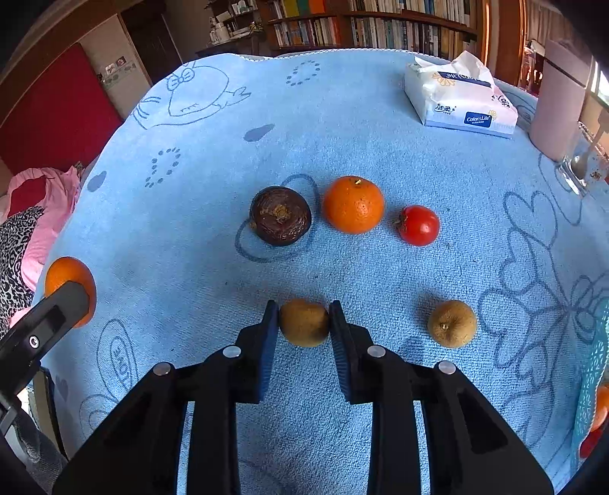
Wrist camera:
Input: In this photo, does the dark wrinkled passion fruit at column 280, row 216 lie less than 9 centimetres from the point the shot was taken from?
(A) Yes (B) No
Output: (B) No
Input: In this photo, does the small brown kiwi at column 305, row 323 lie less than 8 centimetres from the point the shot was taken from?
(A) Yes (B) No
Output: (B) No
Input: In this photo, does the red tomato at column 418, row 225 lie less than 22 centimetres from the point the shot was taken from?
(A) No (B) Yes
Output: (B) Yes
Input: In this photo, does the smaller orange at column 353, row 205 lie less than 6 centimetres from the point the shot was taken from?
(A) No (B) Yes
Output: (A) No
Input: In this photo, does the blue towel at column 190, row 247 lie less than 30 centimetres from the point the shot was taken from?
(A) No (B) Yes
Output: (B) Yes
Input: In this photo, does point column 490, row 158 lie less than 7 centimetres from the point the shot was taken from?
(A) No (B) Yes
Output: (A) No
